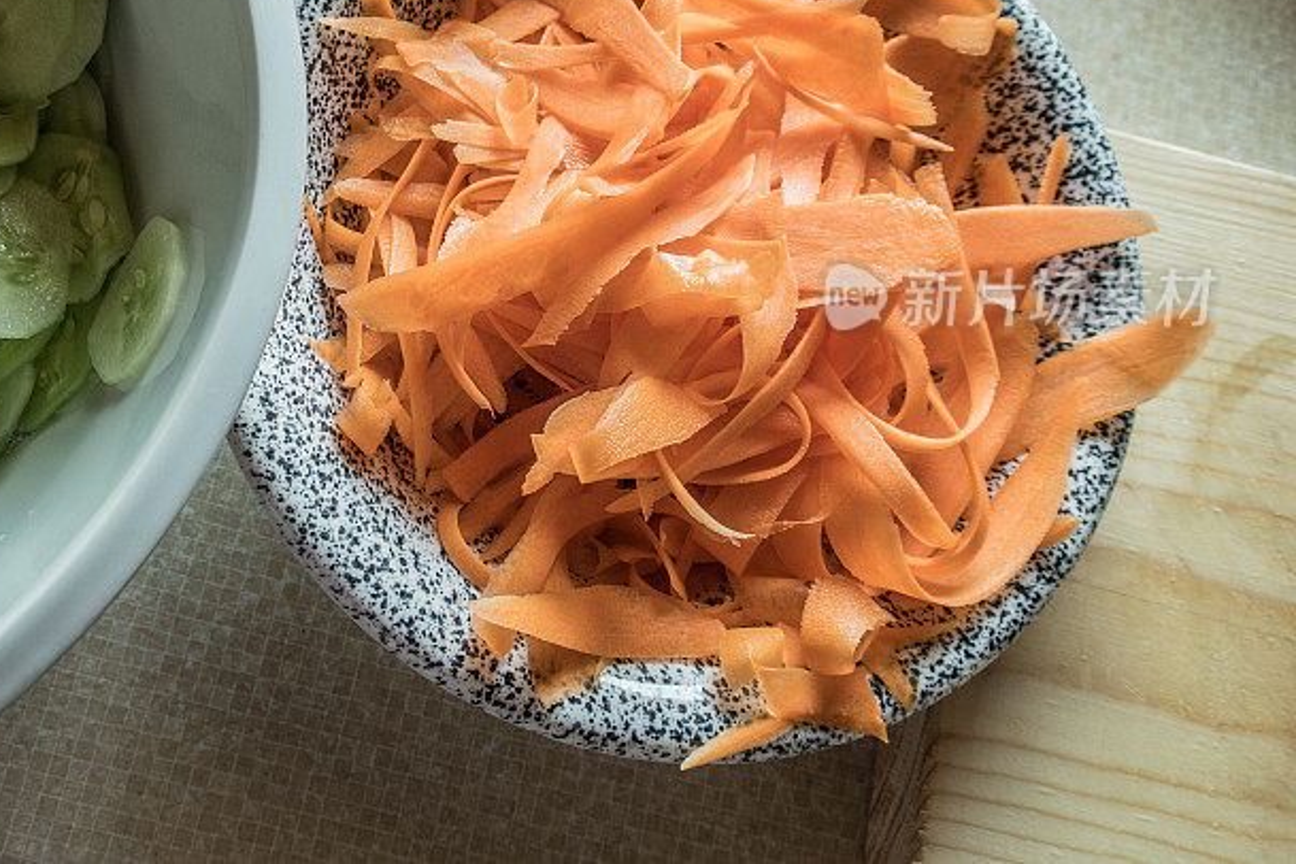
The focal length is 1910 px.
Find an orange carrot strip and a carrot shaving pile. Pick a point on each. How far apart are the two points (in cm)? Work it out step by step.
Orange carrot strip: at (607, 622), depth: about 42.3 cm
Carrot shaving pile: at (701, 284), depth: about 40.6 cm
Difference across the image: about 7.7 cm
Depth difference = 42.3 - 40.6 = 1.7 cm
Distance = sqrt(difference across the image^2 + depth difference^2) = sqrt(7.7^2 + 1.7^2) = 7.9 cm
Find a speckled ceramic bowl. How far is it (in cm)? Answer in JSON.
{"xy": [399, 520], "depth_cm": 42.8}
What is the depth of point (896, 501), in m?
0.418
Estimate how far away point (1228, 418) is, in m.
0.487
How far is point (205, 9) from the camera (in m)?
0.360
